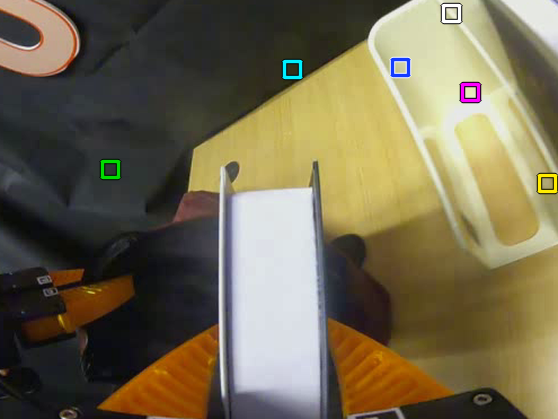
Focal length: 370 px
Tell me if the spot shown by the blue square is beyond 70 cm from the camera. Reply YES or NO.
NO
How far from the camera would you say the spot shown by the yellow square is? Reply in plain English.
28.6 cm, roughly.
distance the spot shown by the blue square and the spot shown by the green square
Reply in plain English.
Estimated: 64.0 cm.
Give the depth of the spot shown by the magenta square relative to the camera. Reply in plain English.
Its depth is about 35.5 cm.
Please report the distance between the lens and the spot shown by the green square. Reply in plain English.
About 72.1 cm.
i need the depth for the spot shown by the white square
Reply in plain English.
It's roughly 26.1 cm from the lens.
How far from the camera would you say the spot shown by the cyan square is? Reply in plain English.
That's 57.4 cm.
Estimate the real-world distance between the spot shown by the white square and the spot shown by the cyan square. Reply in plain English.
The distance is about 35.0 cm.
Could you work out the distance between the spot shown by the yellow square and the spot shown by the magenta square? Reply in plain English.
Around 15.1 cm, point to point.
